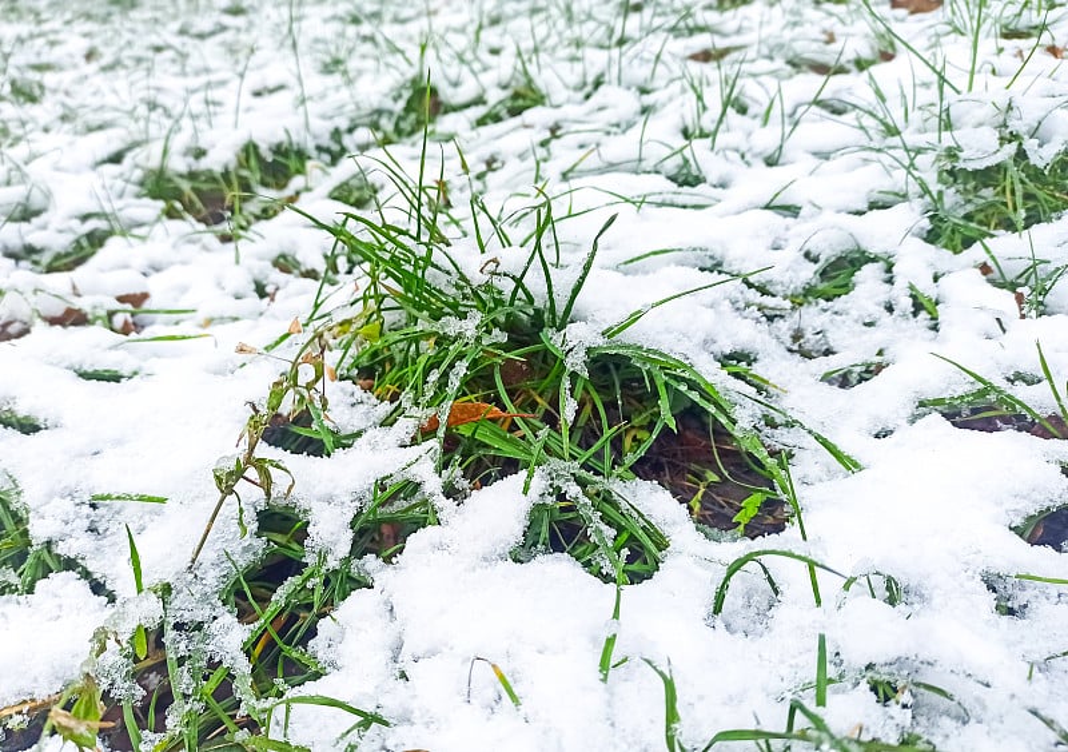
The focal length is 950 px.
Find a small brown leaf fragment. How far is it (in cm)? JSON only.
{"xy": [470, 416], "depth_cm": 41.7}
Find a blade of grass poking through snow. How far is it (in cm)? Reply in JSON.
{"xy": [669, 299], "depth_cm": 42.5}
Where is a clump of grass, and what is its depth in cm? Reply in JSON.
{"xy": [545, 396], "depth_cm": 43.4}
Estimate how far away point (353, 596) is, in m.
0.38
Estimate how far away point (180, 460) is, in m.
0.43
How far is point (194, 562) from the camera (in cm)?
38.4
